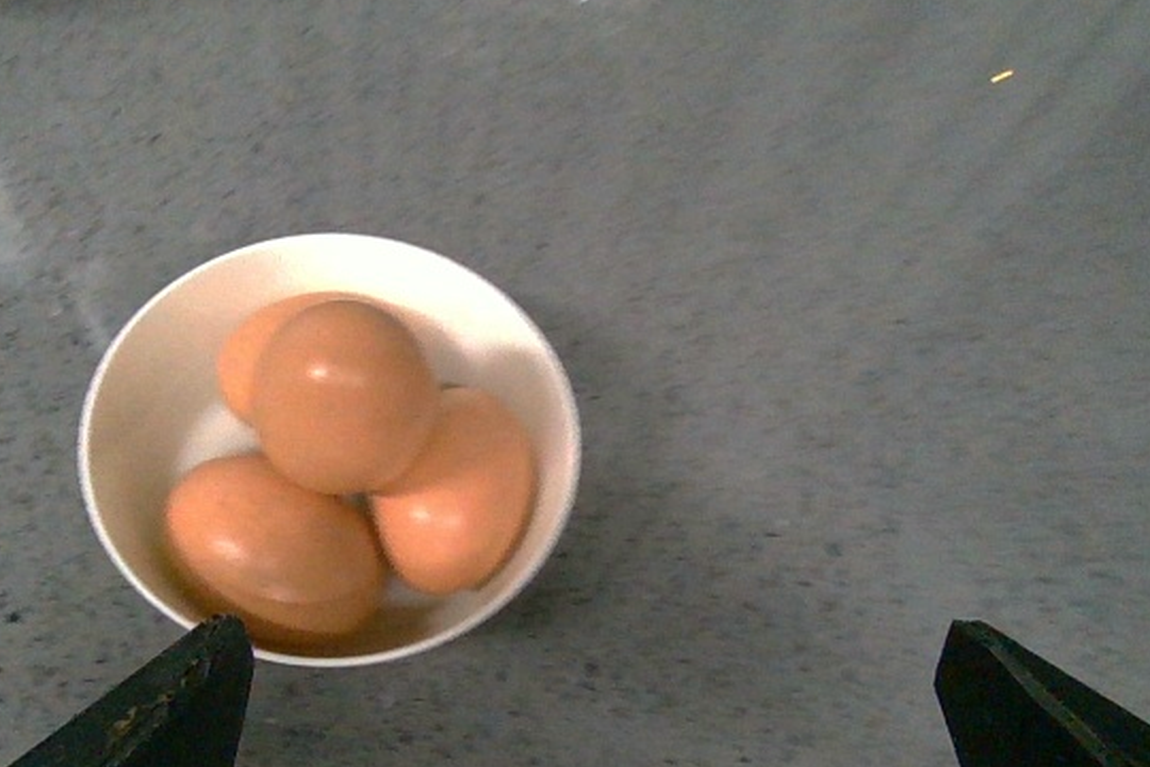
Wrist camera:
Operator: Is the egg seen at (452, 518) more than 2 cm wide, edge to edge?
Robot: Yes
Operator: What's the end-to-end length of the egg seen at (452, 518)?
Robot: 5.2 cm
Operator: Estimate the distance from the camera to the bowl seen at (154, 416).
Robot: 21.9 cm
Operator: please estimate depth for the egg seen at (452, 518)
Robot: 20.9 cm
